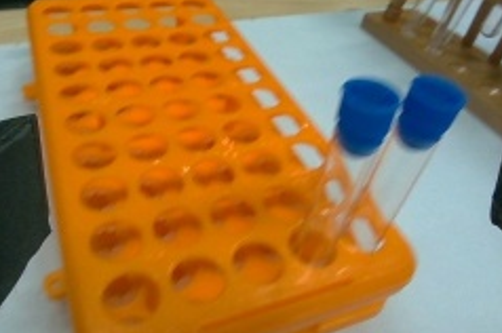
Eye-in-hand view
Question: How much is the width of the blue cap at 435,100? Report lengths in millimeters. Digits only.
Answer: 15

Question: If you measured the blue cap at 435,100 with a tape, what would you get along its longest side? Report lengths in millimeters. Digits only.
Answer: 23

Question: What's farther from the viewpoint: the orange rack at 184,142 or the blue cap at 435,100?
Answer: orange rack

